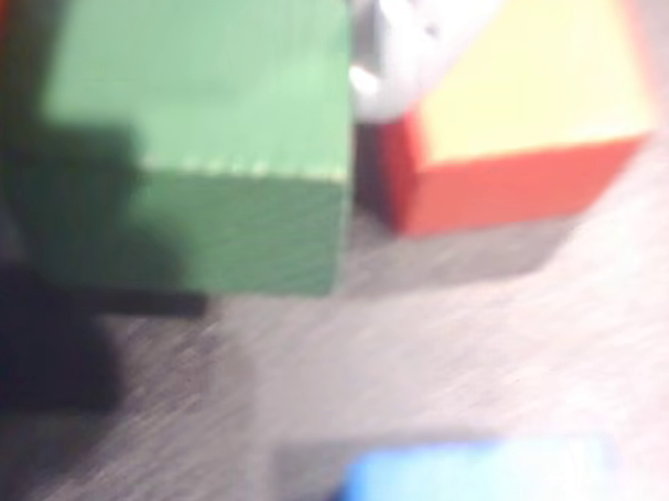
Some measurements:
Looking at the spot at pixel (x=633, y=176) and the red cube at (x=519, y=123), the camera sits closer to the red cube at (x=519, y=123).
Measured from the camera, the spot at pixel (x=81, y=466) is 13.1 cm away.
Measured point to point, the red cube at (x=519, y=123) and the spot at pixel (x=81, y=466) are 7.2 cm apart.
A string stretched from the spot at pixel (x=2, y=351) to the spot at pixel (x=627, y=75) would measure 9.0 cm.
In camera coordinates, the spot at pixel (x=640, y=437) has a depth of 13.9 cm.
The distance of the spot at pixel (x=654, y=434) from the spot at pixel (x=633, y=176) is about 3.9 cm.
